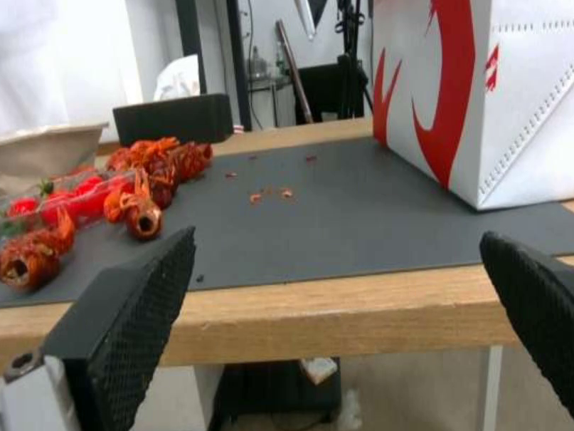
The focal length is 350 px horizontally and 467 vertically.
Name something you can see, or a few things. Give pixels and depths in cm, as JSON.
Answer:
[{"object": "takeout bag", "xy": [528, 73], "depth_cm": 22.8}]

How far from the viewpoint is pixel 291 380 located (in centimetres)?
120.9

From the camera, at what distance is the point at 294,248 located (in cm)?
25.2

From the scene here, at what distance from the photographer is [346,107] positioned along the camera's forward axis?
2.187 metres

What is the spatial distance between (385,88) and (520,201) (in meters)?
0.220

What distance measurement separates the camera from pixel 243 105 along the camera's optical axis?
147.9 cm

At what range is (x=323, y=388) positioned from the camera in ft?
3.787

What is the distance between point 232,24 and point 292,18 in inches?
58.71

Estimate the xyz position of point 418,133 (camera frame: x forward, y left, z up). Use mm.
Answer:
(340, -133, 62)

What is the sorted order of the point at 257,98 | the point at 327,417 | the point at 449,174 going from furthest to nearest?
the point at 257,98 > the point at 327,417 > the point at 449,174

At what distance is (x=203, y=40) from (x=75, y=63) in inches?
14.79

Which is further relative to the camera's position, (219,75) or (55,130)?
(219,75)

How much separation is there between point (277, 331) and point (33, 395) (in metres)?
0.131

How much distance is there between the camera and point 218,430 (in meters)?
1.151

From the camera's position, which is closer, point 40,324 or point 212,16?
point 40,324

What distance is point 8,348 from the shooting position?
217mm

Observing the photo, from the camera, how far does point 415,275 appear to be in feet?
0.651

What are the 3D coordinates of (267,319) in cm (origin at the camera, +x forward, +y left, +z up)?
(18.7, 1.0, -4.2)
